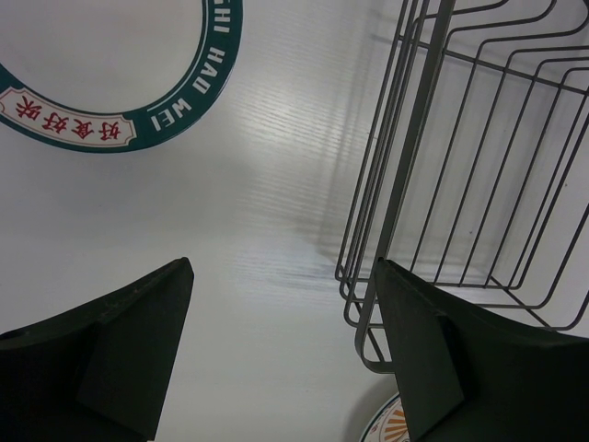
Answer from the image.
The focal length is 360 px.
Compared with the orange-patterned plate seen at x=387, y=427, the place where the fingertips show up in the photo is higher.
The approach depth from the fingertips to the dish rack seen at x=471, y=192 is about 15.1 cm.
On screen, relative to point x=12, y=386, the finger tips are higher.
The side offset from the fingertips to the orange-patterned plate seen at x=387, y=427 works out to 11.1 cm to the right.
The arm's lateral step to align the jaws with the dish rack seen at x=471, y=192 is 16.9 cm to the right.
